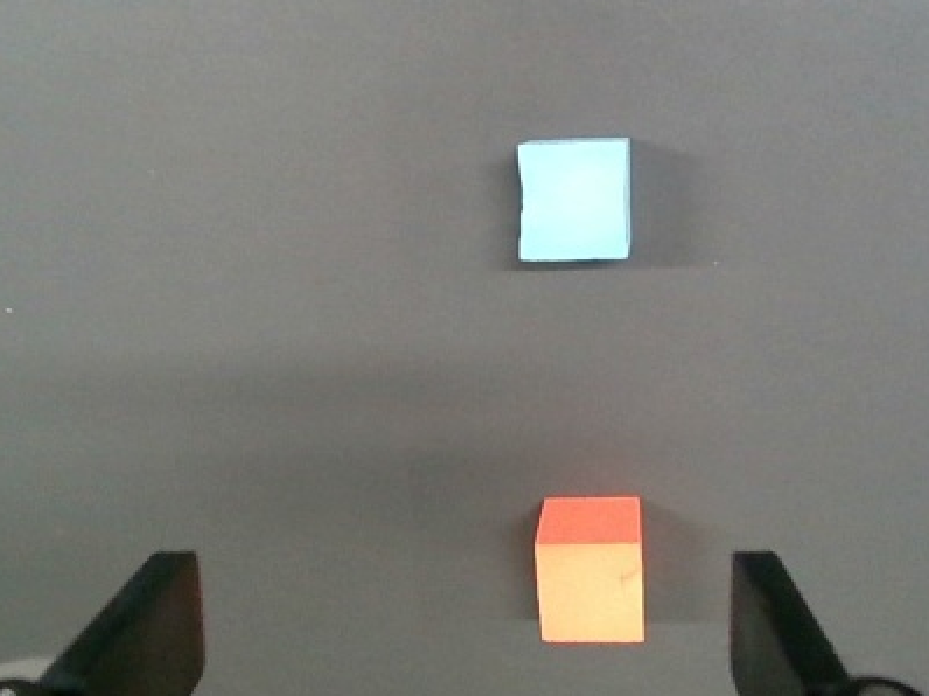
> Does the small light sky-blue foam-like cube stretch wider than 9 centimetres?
nope
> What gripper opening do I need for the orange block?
5.9 centimetres
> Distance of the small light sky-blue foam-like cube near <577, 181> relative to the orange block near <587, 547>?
21.0 centimetres
